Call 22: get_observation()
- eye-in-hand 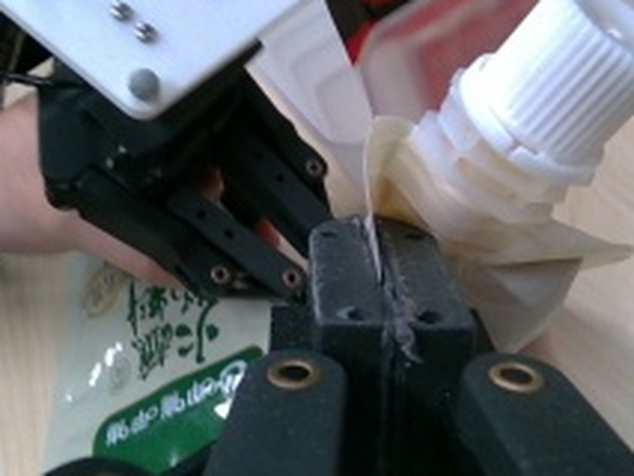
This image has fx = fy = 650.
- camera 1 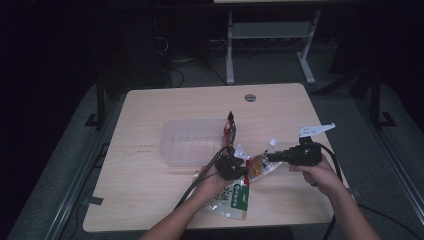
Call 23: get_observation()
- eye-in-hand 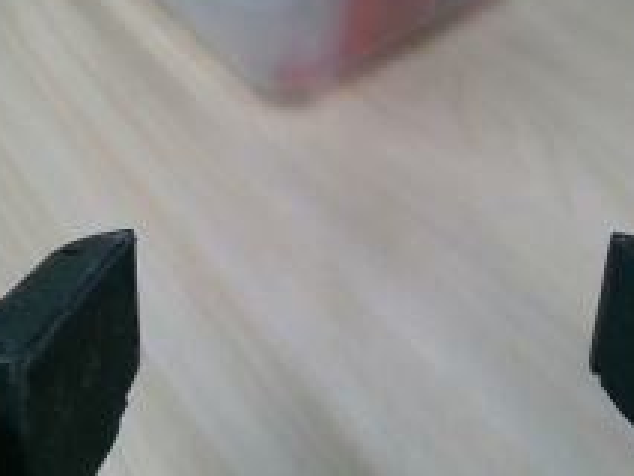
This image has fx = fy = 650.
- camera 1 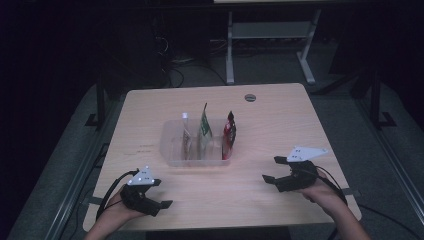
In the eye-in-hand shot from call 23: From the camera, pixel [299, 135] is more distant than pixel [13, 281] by 3.2 cm.
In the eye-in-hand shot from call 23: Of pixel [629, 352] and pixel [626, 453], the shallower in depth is pixel [629, 352].
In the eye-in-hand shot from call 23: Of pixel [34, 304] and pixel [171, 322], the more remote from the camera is pixel [171, 322].
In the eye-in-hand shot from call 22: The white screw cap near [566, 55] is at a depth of 8.3 cm.
